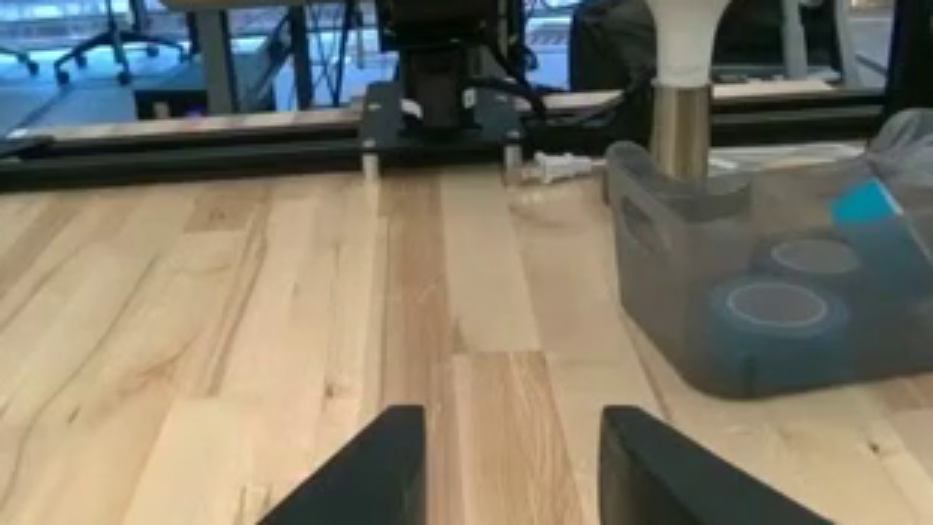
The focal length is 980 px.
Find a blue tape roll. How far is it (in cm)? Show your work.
Position in the image: (778, 316)
Opposite edges: (706, 337), (847, 337)
Apparent span = 847 - 706 = 141 px
True span: about 6.2 cm
Depth = focal length * true span / apparent span = 980 * 6.2 / 141 = 43.1 cm
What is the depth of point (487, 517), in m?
0.36
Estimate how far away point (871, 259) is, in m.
0.41
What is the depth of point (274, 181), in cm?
73.7
